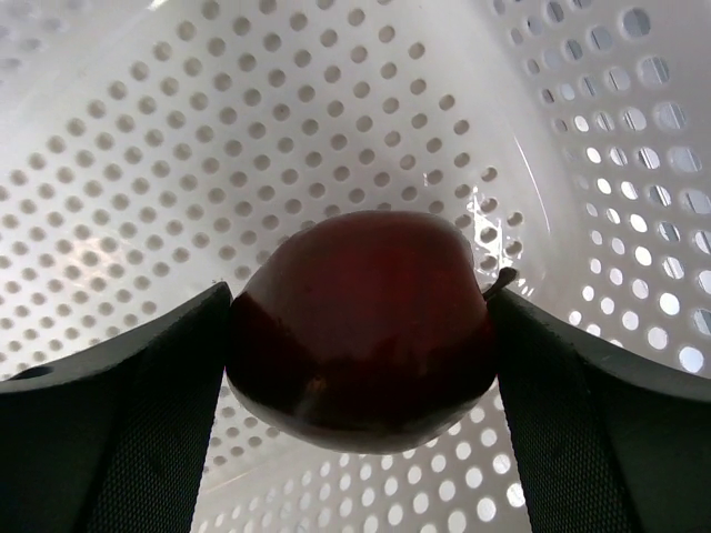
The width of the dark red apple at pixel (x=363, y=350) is 0.075 m.
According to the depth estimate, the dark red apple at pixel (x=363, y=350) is 0.103 m from the camera.
